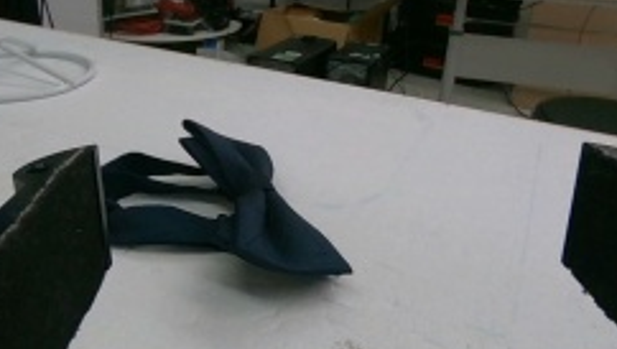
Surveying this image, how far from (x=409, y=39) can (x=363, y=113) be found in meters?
2.622

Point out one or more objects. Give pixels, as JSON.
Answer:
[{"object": "bow tie", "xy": [248, 212]}]

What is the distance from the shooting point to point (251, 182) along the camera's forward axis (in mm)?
248

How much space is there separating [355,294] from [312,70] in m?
1.611

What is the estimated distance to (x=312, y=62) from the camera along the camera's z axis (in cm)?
176.7

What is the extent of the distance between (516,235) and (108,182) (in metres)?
0.192

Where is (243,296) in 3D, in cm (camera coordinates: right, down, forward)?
(-2.5, 4.5, 20.8)

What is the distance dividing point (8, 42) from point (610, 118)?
42.82 inches

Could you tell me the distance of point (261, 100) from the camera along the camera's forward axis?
1.360 feet

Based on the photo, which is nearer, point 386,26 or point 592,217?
point 592,217

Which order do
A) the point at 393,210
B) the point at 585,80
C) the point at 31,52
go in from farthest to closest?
the point at 585,80
the point at 31,52
the point at 393,210

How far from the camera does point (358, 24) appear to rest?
2.635 meters

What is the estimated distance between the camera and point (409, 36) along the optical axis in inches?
113.76

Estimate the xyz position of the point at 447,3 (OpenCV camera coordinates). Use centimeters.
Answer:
(68.4, -84.9, 275.0)

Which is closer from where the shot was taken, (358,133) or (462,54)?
(358,133)

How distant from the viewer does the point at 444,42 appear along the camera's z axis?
9.300ft

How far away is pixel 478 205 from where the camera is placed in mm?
289

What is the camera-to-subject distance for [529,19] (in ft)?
7.856
